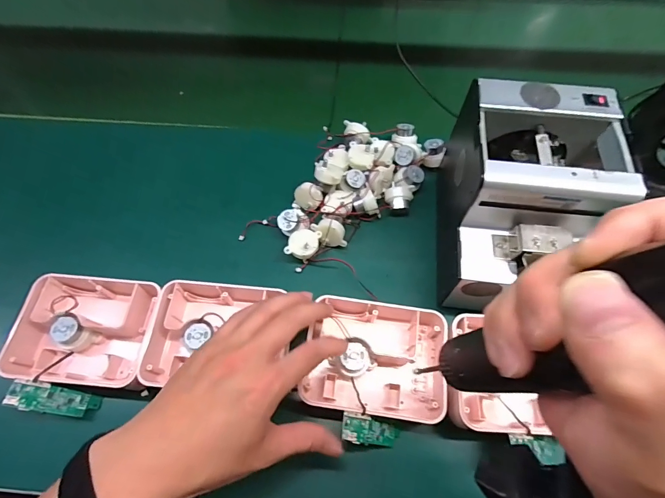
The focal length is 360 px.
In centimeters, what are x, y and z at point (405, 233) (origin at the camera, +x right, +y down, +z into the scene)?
(8.6, -1.9, 43.3)

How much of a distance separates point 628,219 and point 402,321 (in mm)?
261

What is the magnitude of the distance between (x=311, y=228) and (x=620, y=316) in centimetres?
32.8

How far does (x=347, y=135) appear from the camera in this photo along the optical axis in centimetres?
46.9

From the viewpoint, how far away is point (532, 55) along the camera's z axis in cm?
99.1

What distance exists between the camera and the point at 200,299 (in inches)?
15.18

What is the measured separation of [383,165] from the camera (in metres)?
0.449

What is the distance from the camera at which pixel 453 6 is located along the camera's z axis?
0.927 meters

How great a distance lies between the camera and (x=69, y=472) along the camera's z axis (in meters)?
0.218

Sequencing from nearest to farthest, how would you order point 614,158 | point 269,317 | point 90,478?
point 90,478
point 269,317
point 614,158

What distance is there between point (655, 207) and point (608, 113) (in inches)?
10.25

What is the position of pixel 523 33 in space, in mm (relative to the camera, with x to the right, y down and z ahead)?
(497, -563, 949)

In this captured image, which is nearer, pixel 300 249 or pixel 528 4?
pixel 300 249

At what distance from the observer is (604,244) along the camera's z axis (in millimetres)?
121

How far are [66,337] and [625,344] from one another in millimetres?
410

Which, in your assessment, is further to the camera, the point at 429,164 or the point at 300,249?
the point at 429,164

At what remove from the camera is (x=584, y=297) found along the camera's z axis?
0.103m

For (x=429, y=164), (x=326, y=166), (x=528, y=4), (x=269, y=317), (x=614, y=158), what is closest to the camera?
(x=269, y=317)

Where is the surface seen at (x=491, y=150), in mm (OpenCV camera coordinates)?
(160, -99, 367)

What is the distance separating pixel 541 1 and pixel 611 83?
0.275m

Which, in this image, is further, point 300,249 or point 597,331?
point 300,249

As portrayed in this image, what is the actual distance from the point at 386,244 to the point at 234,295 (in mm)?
181

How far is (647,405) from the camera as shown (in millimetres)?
91
